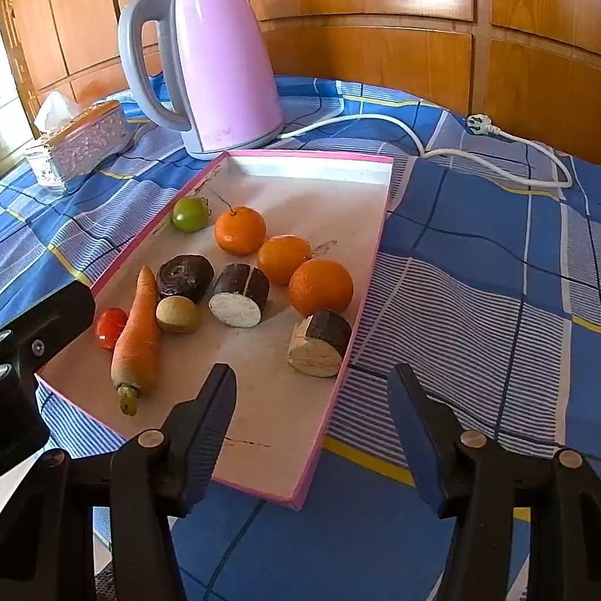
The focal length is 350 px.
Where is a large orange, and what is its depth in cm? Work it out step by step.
Pixel: (319, 284)
Endpoints: (288, 290), (353, 283)
Apparent size = √((353 - 288)² + (290 - 283)²) = 65 px
Physical size ≈ 3.8 cm
Distance = focal length × physical size / apparent size = 350 × 3.8 / 65 = 20.5 cm
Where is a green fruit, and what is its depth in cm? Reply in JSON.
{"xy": [190, 215], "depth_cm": 28.7}
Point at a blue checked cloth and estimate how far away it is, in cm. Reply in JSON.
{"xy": [588, 317], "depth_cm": 20.4}
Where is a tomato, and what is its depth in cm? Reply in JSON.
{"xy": [111, 322], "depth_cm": 20.5}
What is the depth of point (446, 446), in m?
0.073
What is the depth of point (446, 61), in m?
0.399
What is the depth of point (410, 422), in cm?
9.1
